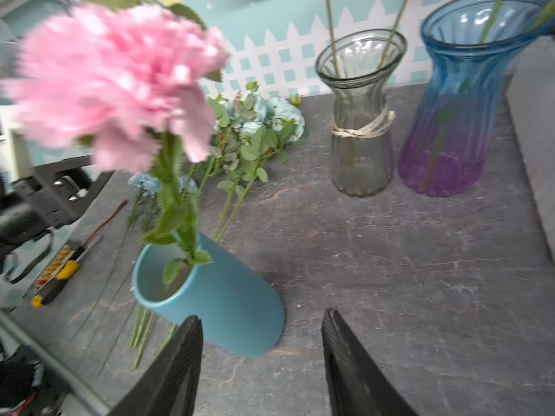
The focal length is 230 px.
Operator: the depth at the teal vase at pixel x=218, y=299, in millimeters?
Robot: 211
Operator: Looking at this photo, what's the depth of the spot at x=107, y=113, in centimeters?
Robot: 6.5
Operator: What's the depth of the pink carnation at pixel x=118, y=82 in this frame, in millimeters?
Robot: 65
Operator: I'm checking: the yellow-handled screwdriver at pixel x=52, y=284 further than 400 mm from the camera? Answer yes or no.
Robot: yes
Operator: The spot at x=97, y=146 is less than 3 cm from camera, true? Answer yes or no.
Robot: no
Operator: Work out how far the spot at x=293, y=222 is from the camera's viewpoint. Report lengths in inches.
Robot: 17.4
